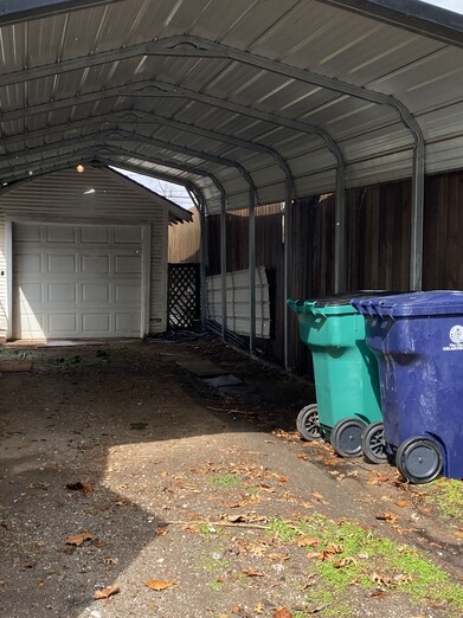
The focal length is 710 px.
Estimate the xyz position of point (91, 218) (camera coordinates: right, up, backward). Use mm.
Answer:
(-3045, 1965, -15290)

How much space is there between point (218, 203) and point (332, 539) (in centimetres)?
1118

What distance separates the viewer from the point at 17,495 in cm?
520

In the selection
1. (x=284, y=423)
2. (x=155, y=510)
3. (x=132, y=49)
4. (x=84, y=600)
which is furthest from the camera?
(x=284, y=423)

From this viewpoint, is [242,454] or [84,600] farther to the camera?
[242,454]

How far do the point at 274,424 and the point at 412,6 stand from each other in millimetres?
4360

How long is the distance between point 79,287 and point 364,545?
473 inches

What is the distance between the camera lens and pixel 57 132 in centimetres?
957

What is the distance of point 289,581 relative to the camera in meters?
3.75

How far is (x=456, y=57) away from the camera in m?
5.62

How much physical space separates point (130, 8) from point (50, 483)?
11.9 feet

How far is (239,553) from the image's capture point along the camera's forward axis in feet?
13.5

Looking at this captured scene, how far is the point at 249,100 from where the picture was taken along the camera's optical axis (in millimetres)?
8297

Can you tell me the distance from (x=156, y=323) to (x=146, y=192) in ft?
9.62

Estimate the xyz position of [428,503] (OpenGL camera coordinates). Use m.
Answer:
(1.42, -1.41, -5.12)

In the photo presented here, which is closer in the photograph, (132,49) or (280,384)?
(132,49)

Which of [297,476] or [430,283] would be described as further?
[430,283]

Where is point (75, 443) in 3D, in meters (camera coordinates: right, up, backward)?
(-1.52, -1.30, -6.72)

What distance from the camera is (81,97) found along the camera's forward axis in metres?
7.92

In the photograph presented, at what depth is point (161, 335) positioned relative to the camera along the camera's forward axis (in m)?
15.8

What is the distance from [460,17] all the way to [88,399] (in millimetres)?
6130

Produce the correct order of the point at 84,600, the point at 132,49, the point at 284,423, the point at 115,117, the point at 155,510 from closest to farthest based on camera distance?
the point at 84,600 → the point at 155,510 → the point at 132,49 → the point at 284,423 → the point at 115,117

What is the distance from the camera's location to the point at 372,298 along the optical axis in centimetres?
593
